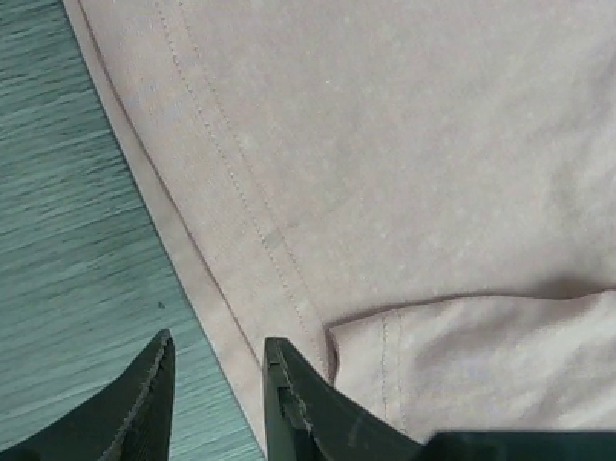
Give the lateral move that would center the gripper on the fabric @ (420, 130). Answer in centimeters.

Right by 6.5 cm

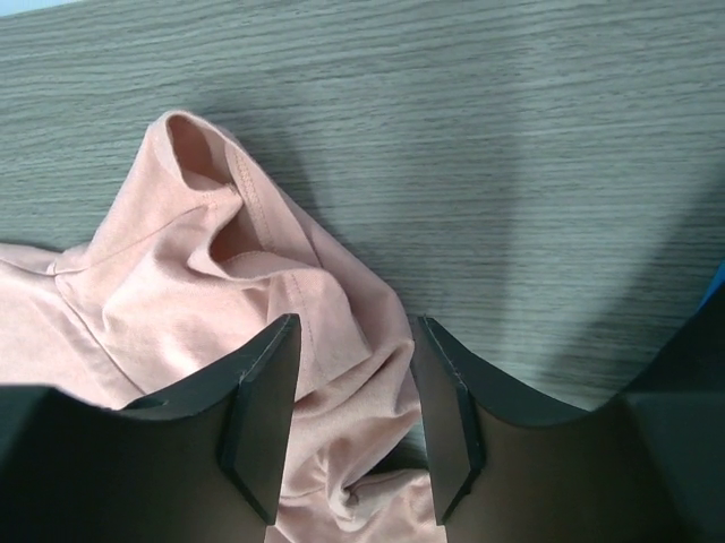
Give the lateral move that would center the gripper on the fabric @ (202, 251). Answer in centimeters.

Left by 6.3 cm

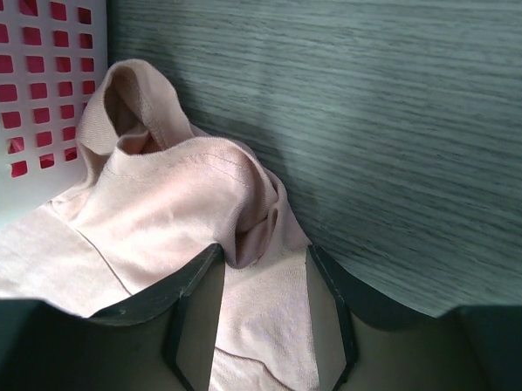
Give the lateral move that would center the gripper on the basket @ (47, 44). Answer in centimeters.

Left by 9.0 cm

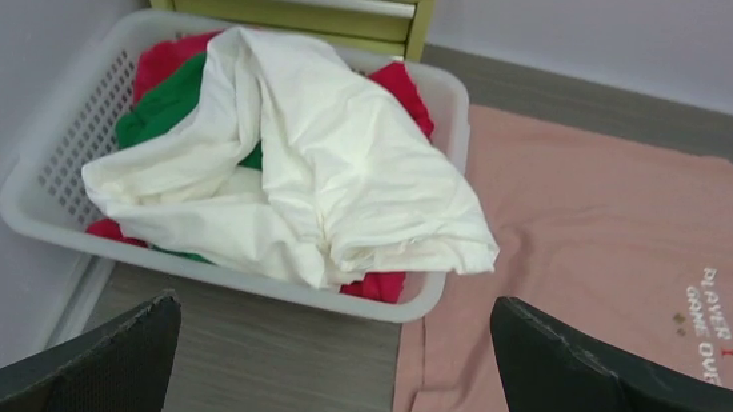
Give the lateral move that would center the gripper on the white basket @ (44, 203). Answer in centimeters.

Left by 25.1 cm

